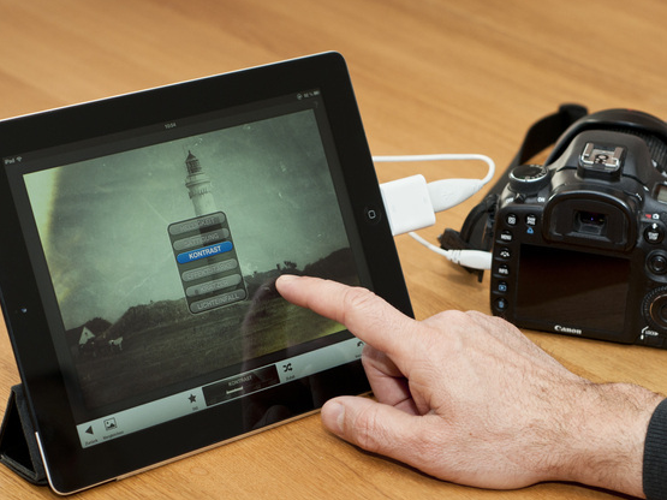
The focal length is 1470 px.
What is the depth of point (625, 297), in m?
0.890
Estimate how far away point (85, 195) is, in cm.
79.9
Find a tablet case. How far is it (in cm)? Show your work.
Location: (19, 440)
Opposite edges: (10, 388), (28, 481)
Size in the image = sqrt((28 - 10)^2 + (481 - 388)^2) = 95 px
True size ≈ 5.2 cm
Distance = focal length * true size / size in the image = 1470 * 5.2 / 95 = 80.5 cm
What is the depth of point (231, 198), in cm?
82.6
